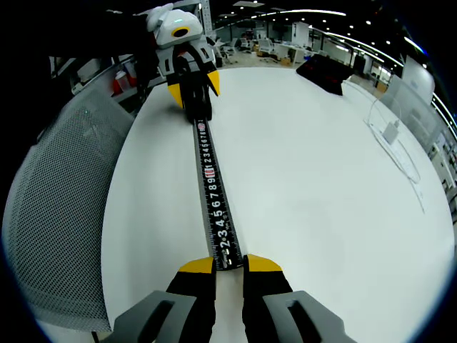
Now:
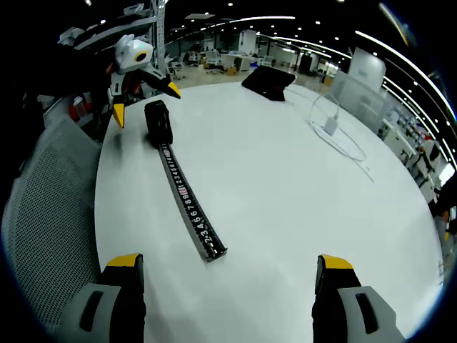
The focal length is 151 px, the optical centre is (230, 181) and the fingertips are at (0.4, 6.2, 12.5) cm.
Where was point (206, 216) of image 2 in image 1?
[230, 210]
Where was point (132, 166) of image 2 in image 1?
[161, 140]
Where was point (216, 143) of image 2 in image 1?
[262, 126]
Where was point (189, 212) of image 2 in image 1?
[210, 201]
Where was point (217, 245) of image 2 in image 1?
[234, 255]
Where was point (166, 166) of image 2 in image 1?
[196, 141]
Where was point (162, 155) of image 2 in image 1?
[195, 129]
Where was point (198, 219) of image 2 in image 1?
[219, 212]
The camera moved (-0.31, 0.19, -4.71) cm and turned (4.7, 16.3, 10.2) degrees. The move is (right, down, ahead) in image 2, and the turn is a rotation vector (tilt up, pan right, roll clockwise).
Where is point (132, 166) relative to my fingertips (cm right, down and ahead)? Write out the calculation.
In image 1: (161, 140)
Lens distortion: too large to triangulate
Depth by eye: about 24.3 cm
Right of the camera: about -18.6 cm
Down from the camera: about -2.9 cm
Offset = (right, down, depth) - fingertips = (-18.6, -2.9, 24.3) - (0.4, 6.2, 12.5) = (-19.0, -9.1, 11.8) cm
Between the fingers? no
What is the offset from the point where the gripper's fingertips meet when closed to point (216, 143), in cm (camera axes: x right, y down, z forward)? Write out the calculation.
In image 1: (262, 126)
Lens distortion: small
With the camera's turn undone = (262, 126) rotated by (-4.7, -16.3, -10.2) degrees = (210, 139)
Disparity in x = 210 - 216 = -6 px, too small to triangulate
Depth by eye: about 29.3 cm
Right of the camera = (x - centre x) * depth / focal length = (216 - 230) * 29.3 / 151 = -2.7 cm
Down from the camera = (y - centre y) * depth / focal length = (143 - 181) * 29.3 / 151 = -7.4 cm
Offset = (right, down, depth) - fingertips = (-2.7, -7.4, 29.3) - (0.4, 6.2, 12.5) = (-3.1, -13.6, 16.8) cm
Between the fingers? no
